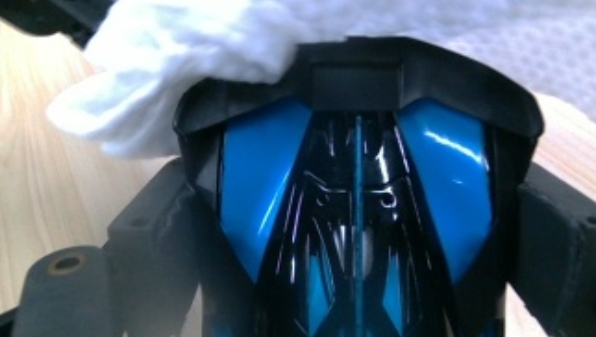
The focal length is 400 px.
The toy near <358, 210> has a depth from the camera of 7.7 centimeters.
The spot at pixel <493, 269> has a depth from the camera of 7.4 centimeters.
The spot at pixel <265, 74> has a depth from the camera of 7.3 centimeters.
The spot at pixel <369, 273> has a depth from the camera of 7.7 centimeters.
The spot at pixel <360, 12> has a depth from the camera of 6.9 centimeters.
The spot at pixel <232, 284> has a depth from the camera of 7.6 centimeters.
